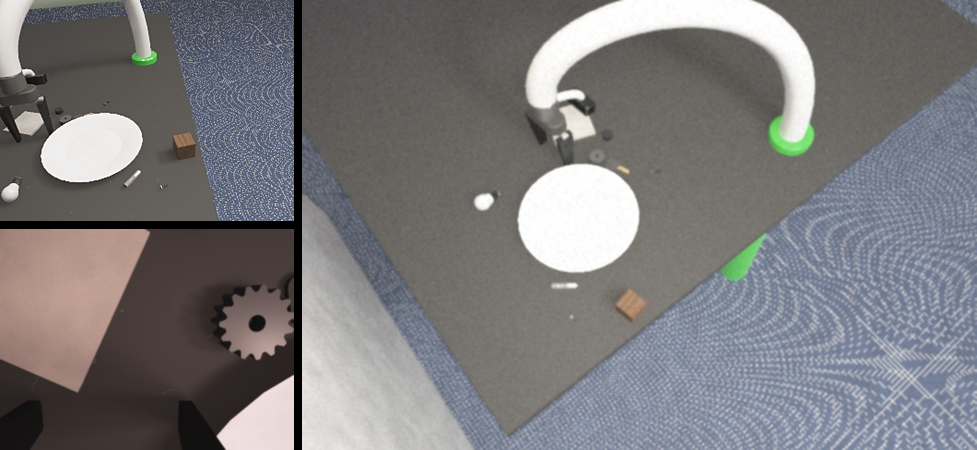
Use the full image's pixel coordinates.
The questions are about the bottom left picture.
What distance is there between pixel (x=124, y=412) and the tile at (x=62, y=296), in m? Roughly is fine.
Around 0.07 meters, point to point.

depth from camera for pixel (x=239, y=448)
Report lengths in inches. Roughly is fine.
Roughly 4 inches from the viewpoint.

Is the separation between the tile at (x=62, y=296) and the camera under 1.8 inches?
no

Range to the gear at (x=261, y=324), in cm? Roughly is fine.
It's 10 centimeters away.

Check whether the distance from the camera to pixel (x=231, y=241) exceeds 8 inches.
no

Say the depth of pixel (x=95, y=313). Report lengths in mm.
Around 108 millimeters.

